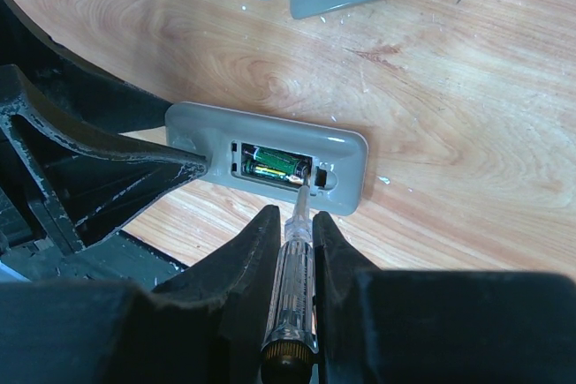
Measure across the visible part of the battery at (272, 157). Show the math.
Real span: about 3.9 cm
Edges: (247, 147), (306, 172)
Apparent span = sqrt((306 - 247)^2 + (172 - 147)^2) = 64 px
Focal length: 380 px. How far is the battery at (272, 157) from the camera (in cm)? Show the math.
Depth = focal length * real span / apparent span = 380 * 3.9 / 64 = 23.2 cm
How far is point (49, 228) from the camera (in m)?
0.167
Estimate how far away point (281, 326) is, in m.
0.084
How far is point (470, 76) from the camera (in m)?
0.188
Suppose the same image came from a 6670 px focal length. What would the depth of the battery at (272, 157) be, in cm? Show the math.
Depth = focal length * real span / apparent span = 6670 * 3.9 / 64 = 406.5 cm
